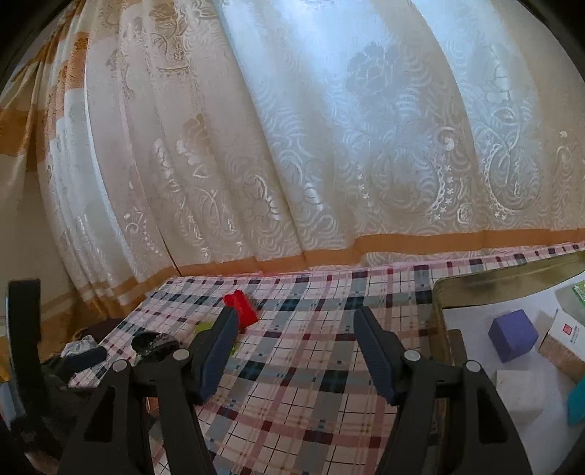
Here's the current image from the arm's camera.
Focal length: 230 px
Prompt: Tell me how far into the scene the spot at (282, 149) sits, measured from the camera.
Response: 25.8 cm.

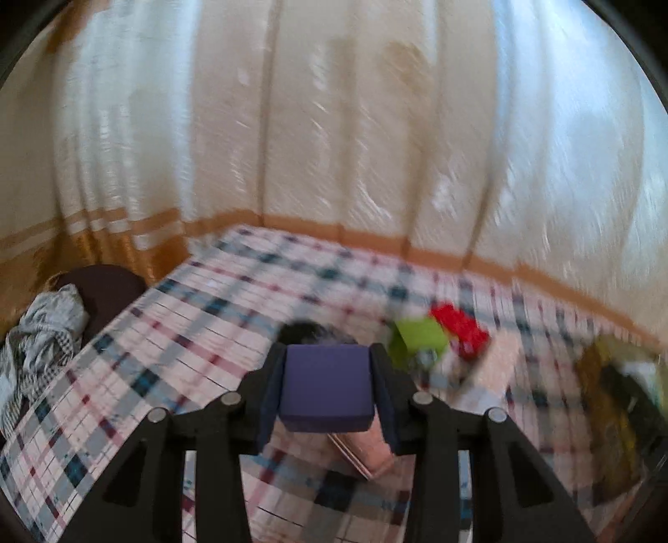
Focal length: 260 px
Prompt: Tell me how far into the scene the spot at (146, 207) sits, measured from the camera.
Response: 39.4 cm.

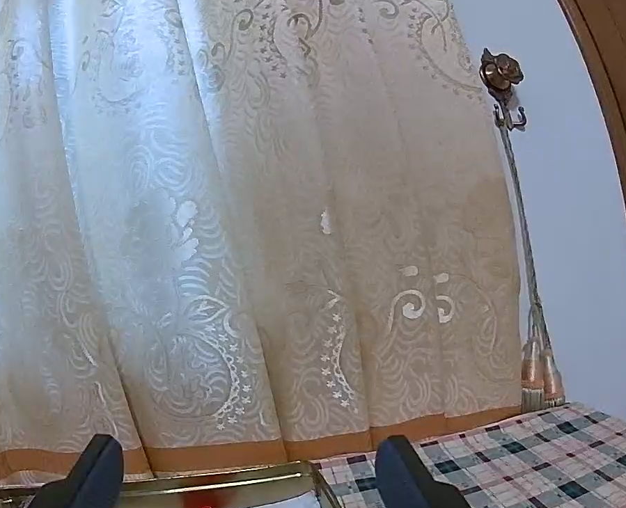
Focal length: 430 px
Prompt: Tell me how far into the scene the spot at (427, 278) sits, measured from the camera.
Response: 43.9 cm.

